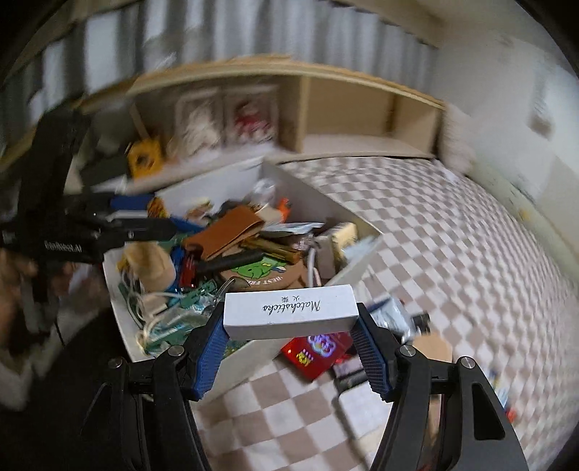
The picture puts point column 381, row 342 at a depth of 8.0 cm.
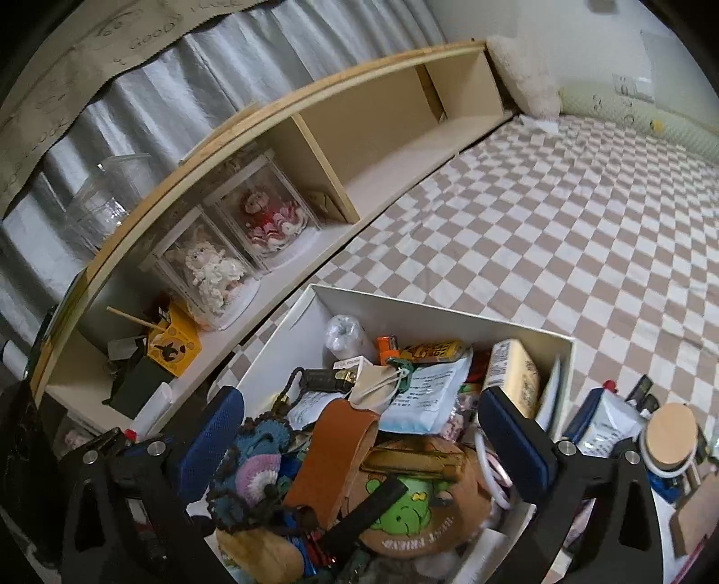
The picture puts point column 268, row 329 at a depth of 46.1 cm.
